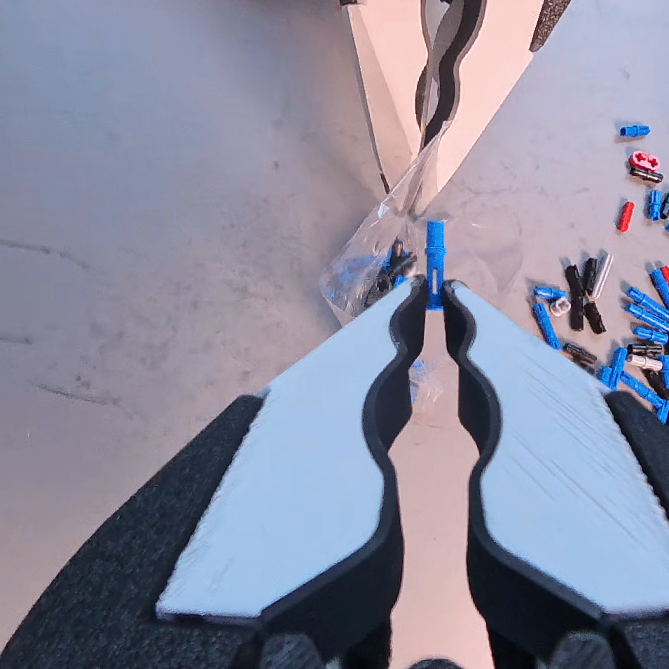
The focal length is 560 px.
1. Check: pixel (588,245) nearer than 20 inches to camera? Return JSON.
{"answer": true}
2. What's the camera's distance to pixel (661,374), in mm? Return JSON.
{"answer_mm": 246}
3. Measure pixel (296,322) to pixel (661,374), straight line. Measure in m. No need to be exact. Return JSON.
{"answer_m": 0.17}
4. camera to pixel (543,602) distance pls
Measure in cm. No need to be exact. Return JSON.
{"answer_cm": 6}
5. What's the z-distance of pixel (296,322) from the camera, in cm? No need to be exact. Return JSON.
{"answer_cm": 25}
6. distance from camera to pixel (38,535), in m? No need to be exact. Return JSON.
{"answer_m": 0.24}
